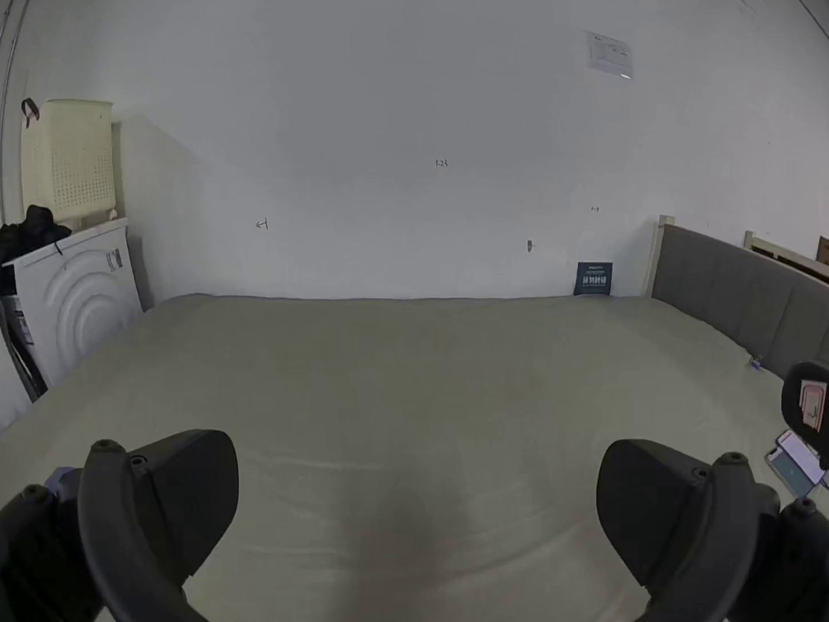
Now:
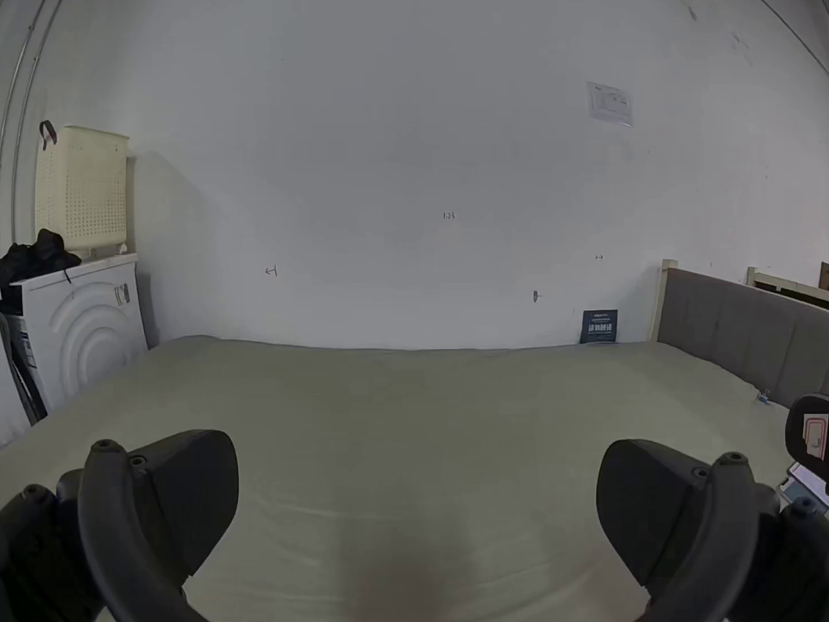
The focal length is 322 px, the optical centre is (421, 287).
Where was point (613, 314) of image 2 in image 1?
[608, 267]
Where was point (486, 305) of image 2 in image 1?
[480, 254]
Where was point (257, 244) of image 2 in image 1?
[248, 199]
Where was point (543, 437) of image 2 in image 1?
[535, 387]
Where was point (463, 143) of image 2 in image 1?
[456, 90]
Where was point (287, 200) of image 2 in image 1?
[276, 153]
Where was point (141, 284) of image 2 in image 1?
[132, 247]
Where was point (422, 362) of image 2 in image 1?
[416, 311]
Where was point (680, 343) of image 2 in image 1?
[675, 300]
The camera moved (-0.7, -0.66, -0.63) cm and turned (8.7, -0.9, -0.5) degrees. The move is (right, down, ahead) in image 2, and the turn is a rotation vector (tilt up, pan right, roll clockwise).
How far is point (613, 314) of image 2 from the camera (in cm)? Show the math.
Same point in image 1: (608, 267)
Lens distortion: too large to triangulate
Depth ≈ 120.0 cm
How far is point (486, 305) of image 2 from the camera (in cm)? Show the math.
Same point in image 1: (480, 254)
Lens distortion: small
With the camera's turn undone = (480, 254) rotated by (-8.7, 0.9, 0.5) degrees = (485, 304)
Shift in x = 485 - 486 = -1 px, too small to triangulate
Depth ≈ 116.7 cm
